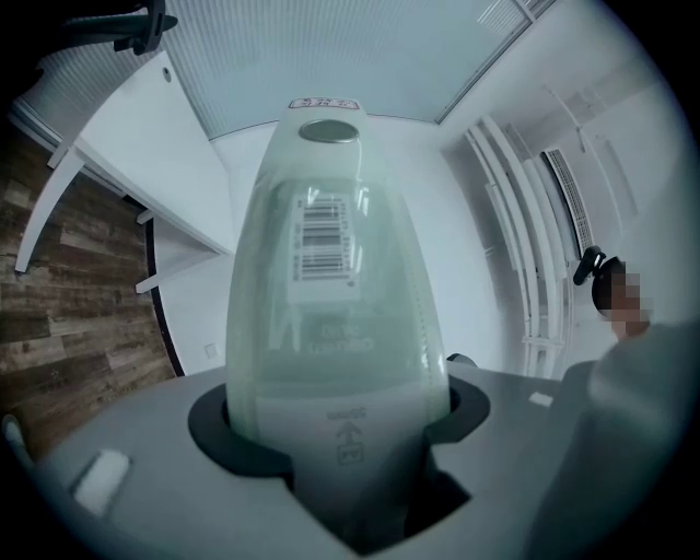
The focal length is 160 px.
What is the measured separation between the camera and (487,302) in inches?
49.34

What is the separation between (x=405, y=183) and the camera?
1124 mm

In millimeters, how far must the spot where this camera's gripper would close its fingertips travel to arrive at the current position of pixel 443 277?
1233

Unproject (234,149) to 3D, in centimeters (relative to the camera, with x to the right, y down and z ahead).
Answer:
(-66.7, -75.6, 70.4)

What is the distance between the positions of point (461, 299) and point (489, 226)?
0.916 meters

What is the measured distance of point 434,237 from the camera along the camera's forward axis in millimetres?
1137

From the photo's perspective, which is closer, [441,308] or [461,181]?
[441,308]

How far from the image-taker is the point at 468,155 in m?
1.374

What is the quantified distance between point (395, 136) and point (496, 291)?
65.87 inches

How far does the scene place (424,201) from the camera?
1154 millimetres

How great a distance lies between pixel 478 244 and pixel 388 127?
124.9 centimetres

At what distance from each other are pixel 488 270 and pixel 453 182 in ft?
2.972

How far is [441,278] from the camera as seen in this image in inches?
44.04

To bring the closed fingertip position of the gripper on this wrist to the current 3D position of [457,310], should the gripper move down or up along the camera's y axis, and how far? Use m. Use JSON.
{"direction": "down", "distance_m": 0.198}

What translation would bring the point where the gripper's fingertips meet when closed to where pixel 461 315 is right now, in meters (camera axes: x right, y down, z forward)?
(0.887, 0.246, 1.039)

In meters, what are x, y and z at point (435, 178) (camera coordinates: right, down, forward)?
(0.766, -0.872, 1.222)

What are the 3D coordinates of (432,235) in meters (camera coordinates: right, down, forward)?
(0.627, -0.316, 1.133)

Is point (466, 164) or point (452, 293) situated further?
point (466, 164)

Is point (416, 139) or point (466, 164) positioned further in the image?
point (466, 164)

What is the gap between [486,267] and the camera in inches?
50.60

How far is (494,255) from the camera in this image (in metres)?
1.341

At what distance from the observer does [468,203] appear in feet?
4.279

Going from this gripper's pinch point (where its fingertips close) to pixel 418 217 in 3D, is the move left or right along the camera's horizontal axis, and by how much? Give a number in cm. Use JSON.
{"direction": "right", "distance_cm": 50.5}

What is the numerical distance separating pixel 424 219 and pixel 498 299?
44.90 inches

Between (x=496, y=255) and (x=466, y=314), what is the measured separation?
0.778 meters

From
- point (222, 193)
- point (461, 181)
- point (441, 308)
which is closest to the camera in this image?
point (222, 193)

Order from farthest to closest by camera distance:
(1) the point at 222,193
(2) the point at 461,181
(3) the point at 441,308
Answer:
(2) the point at 461,181 > (3) the point at 441,308 > (1) the point at 222,193
